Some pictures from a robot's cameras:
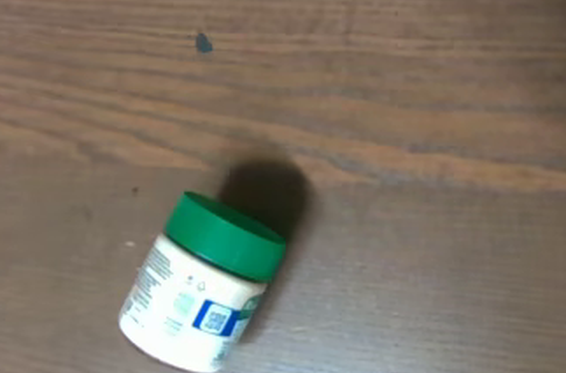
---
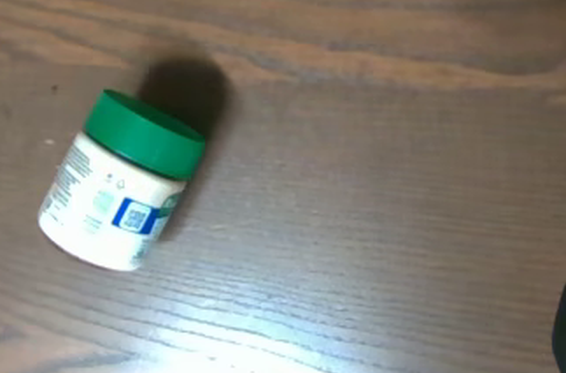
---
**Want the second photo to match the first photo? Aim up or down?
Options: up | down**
up

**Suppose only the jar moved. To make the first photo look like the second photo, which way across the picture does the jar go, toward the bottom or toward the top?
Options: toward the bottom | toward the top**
toward the top

